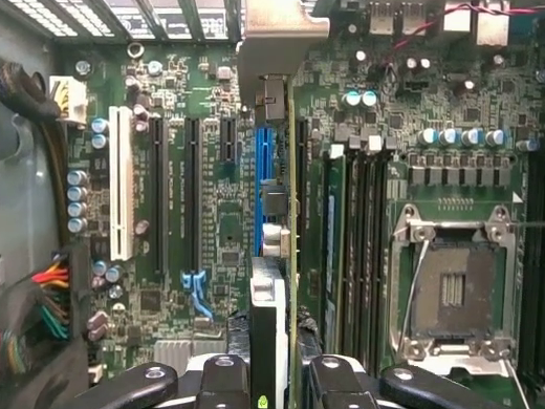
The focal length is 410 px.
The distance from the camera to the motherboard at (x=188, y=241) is 24 centimeters.
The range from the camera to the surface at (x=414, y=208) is 25 centimeters.
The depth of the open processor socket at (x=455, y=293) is 26 centimeters.
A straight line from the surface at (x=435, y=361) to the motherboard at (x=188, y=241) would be 16 centimeters long.
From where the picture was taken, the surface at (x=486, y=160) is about 25 centimeters away.
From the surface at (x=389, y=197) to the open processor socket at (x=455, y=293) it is 7 centimeters.
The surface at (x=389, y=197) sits 25 centimeters from the camera.
